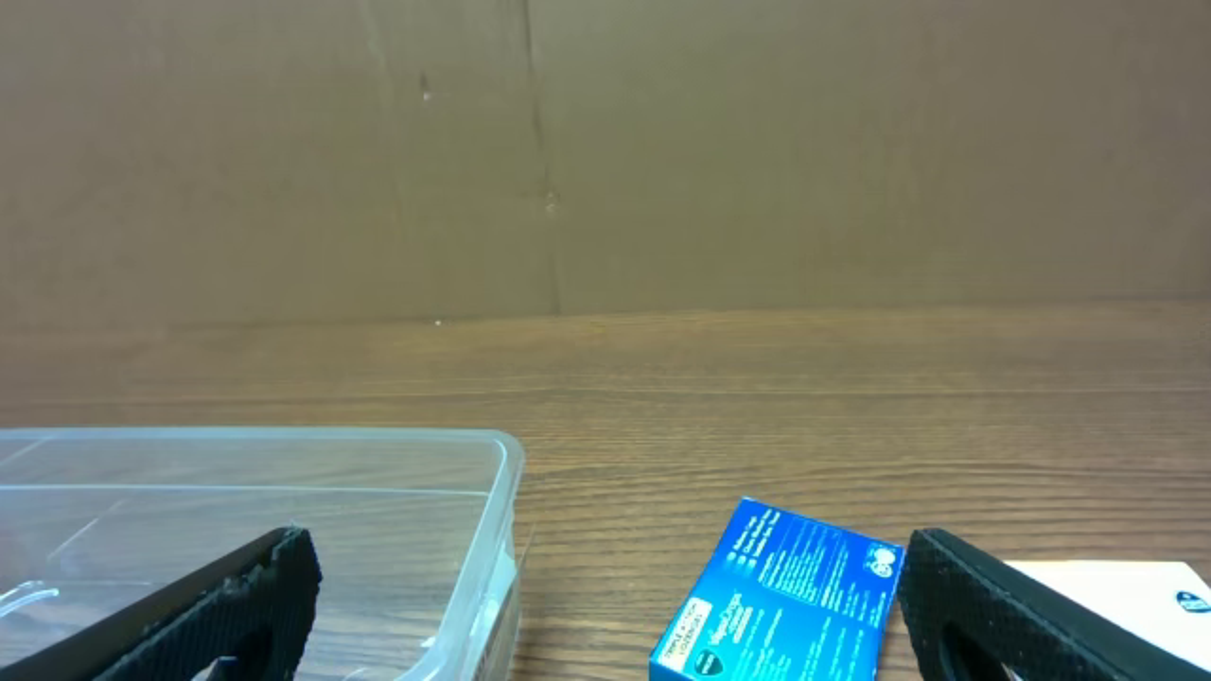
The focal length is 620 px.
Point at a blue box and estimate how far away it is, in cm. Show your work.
Location: (780, 621)
Endpoints: (694, 588), (882, 635)
Span in pixels = √((882 − 694)² + (635 − 588)²) = 194 px
True span ≈ 7.8 cm
Depth = focal length × true span ÷ span in pixels = 620 × 7.8 ÷ 194 = 24.9 cm
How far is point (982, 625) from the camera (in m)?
0.074
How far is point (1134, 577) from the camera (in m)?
0.260
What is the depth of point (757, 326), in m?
0.589
